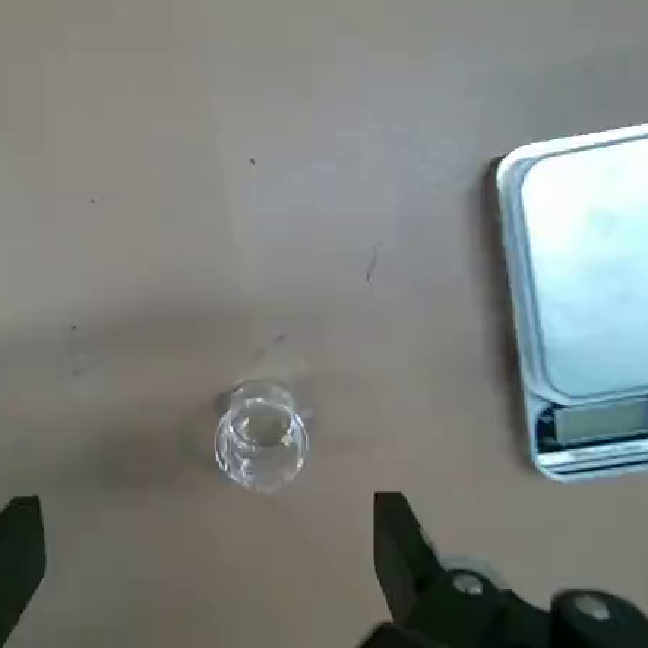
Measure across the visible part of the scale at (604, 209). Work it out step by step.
True size ~ 20.0 cm
Edges: (601, 133), (643, 468)
Size in the image = sqrt((643 - 601)**2 + (468 - 133)**2) = 338 px
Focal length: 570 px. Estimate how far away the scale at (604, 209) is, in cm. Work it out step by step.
Depth = focal length * true size / size in the image = 570 * 20.0 / 338 = 33.7 cm
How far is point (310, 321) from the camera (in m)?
0.357
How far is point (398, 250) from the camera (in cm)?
35.1
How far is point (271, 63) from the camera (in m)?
0.343
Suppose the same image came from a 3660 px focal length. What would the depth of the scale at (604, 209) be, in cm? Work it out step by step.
Depth = focal length * true size / size in the image = 3660 * 20.0 / 338 = 216.6 cm
